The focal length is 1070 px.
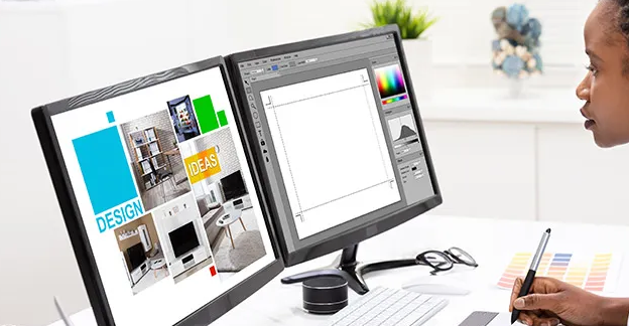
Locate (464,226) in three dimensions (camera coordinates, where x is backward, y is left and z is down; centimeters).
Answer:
(-239, -34, 14)

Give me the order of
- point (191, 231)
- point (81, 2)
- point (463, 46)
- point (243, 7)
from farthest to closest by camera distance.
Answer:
point (463, 46) > point (243, 7) > point (81, 2) > point (191, 231)

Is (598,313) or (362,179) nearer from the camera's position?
(598,313)

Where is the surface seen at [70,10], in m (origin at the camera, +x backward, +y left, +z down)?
(-2.54, 0.57, -0.36)

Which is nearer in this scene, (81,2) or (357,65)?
(357,65)

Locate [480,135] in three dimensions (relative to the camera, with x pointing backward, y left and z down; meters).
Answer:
(-3.37, -0.52, -0.09)

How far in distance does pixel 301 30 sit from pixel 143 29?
4.07ft

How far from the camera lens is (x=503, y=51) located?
3.50 metres

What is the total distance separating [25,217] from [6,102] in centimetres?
28

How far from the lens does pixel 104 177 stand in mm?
1365

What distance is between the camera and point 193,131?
1.57 metres

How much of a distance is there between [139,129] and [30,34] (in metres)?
1.22

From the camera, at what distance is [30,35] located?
256cm

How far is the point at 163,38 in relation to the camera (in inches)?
112

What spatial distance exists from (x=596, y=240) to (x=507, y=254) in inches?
8.9

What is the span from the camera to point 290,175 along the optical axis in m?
1.83

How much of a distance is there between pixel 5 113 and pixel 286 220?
3.53 ft

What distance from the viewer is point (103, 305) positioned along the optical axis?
1.32 meters

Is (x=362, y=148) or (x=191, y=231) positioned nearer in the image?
(x=191, y=231)

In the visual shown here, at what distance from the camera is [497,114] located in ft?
10.9

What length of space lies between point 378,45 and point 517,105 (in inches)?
55.7

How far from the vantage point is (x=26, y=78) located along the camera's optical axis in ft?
8.44

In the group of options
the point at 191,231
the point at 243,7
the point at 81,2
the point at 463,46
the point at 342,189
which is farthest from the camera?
the point at 463,46
